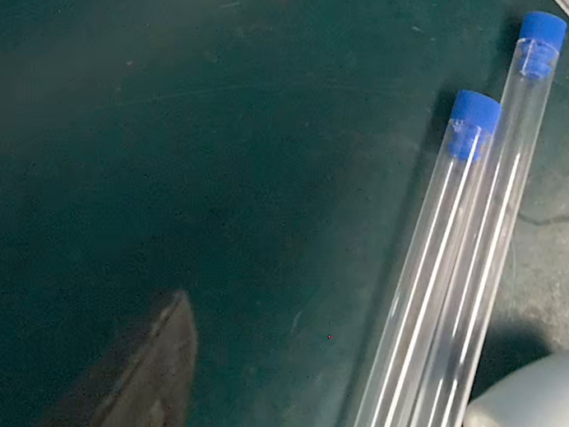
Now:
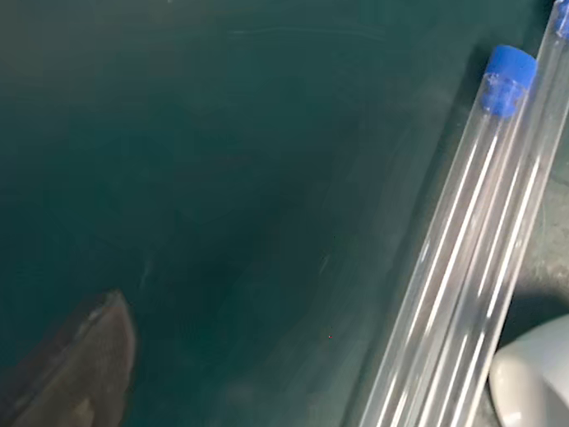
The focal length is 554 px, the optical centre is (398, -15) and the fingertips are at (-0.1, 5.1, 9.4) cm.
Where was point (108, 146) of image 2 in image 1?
[69, 216]
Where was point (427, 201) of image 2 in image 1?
[398, 252]
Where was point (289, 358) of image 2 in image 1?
[264, 420]
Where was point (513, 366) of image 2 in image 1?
[488, 420]
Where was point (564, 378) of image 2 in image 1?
out of view
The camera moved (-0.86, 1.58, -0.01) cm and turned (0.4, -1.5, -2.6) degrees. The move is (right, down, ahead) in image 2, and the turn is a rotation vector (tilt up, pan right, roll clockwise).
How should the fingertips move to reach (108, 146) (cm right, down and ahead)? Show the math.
Match in image 1: (69, 216)
Lens distortion: small
Corrected for the turn = (69, 216) rotated by (-0.4, 1.5, 2.6) degrees = (77, 202)
Shift in y = 202 - 146 = 56 px
Pixels from centre = 202 - (-15) = 217 px
Depth = (focal length * move down - pixels from centre * move ahead) / shift = (554 * 1.58 - 217 * (-0.01)) / 56 = (875.32 - (-2.17)) / 56 = 877.49 / 56 = 15.7 cm
Right of the camera: about -8.2 cm
Down from the camera: about 4.2 cm
Offset = (right, down, depth) - fingertips = (-8.2, 4.2, 15.7) - (-0.1, 5.1, 9.4) = (-8.1, -0.9, 6.3) cm
Is that point where the fingertips would close? no
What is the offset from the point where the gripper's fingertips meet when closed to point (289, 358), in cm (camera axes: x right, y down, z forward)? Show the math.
Match in image 1: (264, 420)
Lens distortion: small
Corrected for the turn = (264, 420) rotated by (-0.4, 1.5, 2.6) degrees = (259, 417)
Shift in y = 417 - 358 = 59 px
Pixels from centre = 417 - (-15) = 432 px
Depth = (focal length * move down - pixels from centre * move ahead) / shift = (554 * 1.58 - 432 * (-0.01)) / 59 = (875.32 - (-4.32)) / 59 = 879.64 / 59 = 14.9 cm
Right of the camera: about -2.9 cm
Down from the camera: about 9.3 cm
Offset = (right, down, depth) - fingertips = (-2.9, 9.3, 14.9) - (-0.1, 5.1, 9.4) = (-2.8, 4.2, 5.5) cm
Is that point where the fingertips would close? no
